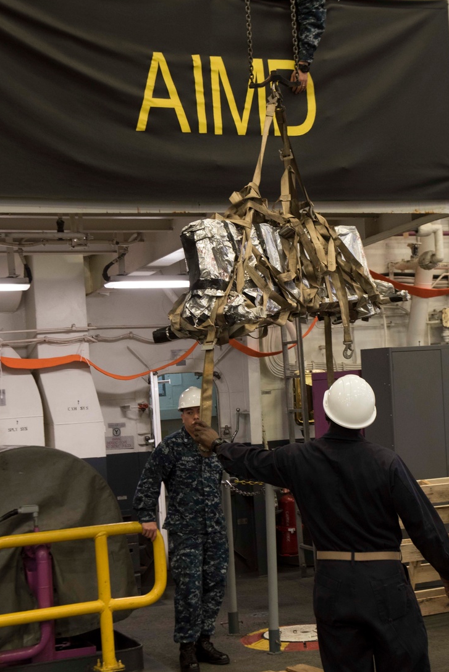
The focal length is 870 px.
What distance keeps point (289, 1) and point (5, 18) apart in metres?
2.02

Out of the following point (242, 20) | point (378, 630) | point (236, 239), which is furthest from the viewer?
point (242, 20)

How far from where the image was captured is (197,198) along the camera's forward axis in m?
6.19

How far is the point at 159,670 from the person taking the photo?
6895 millimetres

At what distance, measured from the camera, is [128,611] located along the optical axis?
7080 millimetres

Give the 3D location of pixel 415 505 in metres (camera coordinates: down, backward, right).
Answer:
(0.79, -4.00, 0.89)

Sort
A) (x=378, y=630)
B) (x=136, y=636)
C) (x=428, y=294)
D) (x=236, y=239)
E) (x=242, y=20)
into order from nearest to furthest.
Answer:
1. (x=378, y=630)
2. (x=236, y=239)
3. (x=242, y=20)
4. (x=136, y=636)
5. (x=428, y=294)

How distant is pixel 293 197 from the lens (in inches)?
197

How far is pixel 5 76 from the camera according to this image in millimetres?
5764

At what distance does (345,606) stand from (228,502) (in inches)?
152

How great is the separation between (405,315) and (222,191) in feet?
23.7

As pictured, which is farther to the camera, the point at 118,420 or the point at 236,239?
the point at 118,420

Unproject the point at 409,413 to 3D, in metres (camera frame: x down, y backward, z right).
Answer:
(0.81, -9.01, 1.93)

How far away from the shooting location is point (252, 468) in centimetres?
428

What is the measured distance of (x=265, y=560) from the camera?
38.3 ft

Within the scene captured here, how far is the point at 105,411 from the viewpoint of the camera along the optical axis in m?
11.7

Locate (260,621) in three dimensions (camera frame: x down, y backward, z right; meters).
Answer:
(2.81, -8.49, 0.36)

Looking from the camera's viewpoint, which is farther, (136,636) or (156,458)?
(136,636)

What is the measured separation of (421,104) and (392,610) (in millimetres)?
4250

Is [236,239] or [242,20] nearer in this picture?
[236,239]

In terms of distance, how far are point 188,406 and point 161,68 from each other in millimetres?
2588

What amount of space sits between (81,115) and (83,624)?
13.0 feet

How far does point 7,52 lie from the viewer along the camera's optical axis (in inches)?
228
